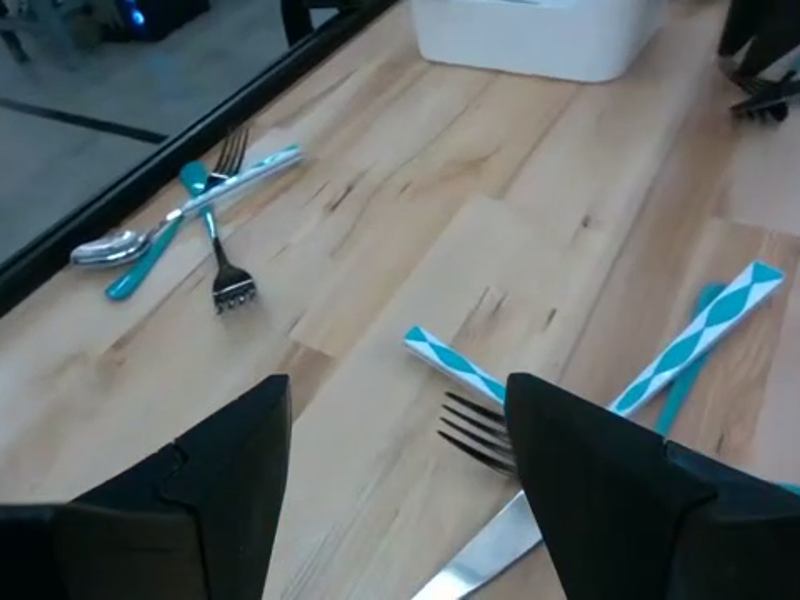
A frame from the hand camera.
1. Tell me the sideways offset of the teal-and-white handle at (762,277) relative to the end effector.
It's 0.181 m to the right.
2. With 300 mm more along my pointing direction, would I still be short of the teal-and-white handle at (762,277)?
No.
